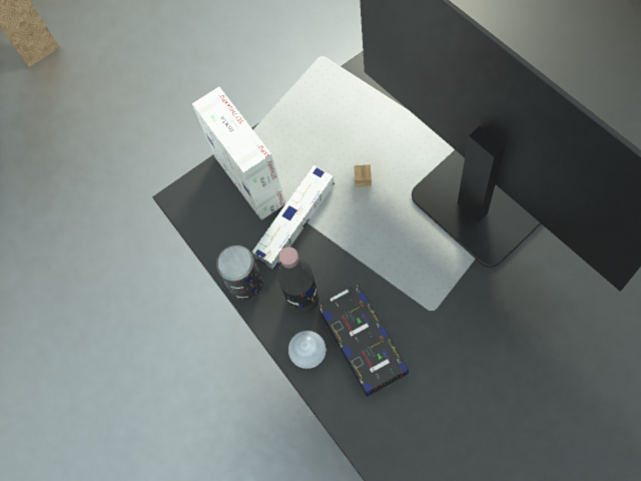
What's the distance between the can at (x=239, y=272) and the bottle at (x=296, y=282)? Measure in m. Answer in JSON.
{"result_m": 0.12}
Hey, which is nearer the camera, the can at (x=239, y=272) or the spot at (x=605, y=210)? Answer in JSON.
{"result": "spot at (x=605, y=210)"}
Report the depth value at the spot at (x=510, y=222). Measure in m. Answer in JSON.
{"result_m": 1.58}
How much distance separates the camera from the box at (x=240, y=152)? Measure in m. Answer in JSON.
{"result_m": 1.46}
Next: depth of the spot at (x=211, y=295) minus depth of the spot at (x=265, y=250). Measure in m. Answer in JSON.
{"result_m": 0.82}
